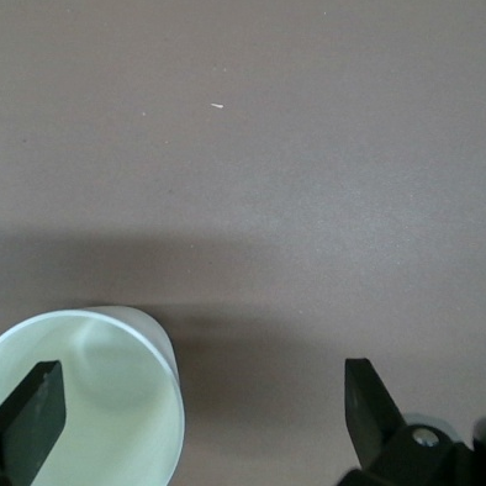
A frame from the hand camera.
Input: Say how the jaws should travel, in their own frame, to arrive at the white cup.
Output: left: 4.1 centimeters, then down: 6.0 centimeters, then forward: 5.2 centimeters
